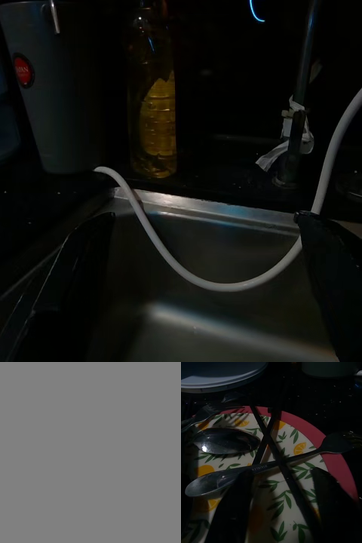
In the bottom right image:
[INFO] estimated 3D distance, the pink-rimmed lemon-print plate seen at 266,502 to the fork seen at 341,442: 8.8cm
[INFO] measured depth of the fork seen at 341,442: 14.1cm
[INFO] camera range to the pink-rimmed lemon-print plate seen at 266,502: 10.6cm
